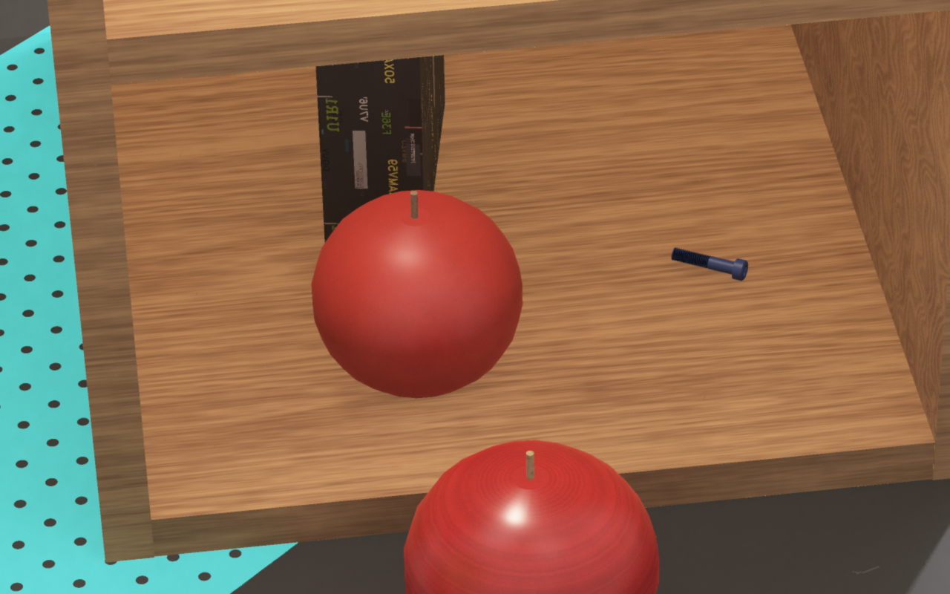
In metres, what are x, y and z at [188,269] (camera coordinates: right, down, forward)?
(-0.105, -0.010, 1.400)

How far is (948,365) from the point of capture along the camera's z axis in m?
1.296

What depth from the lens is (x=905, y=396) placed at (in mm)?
1337

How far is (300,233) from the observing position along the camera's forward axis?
1.415m

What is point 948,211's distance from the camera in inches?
49.66

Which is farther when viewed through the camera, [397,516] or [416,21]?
[397,516]

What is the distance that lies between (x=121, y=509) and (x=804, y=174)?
0.310 m

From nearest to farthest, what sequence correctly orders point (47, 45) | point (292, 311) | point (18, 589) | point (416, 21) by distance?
point (416, 21) < point (18, 589) < point (292, 311) < point (47, 45)

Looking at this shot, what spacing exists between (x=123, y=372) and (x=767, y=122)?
0.325m

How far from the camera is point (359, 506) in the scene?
1301mm

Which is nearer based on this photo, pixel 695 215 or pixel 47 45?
pixel 695 215

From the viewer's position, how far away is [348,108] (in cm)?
136.3

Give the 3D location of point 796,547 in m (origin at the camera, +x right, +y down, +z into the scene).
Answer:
(0.110, 0.085, 1.302)

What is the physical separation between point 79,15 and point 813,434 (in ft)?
1.034

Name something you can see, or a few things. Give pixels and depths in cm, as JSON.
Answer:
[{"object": "bolt", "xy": [712, 263], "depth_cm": 138.9}]

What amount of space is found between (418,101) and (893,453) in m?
0.210

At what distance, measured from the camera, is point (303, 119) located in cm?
147.1

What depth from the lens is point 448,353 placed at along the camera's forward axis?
1303 millimetres
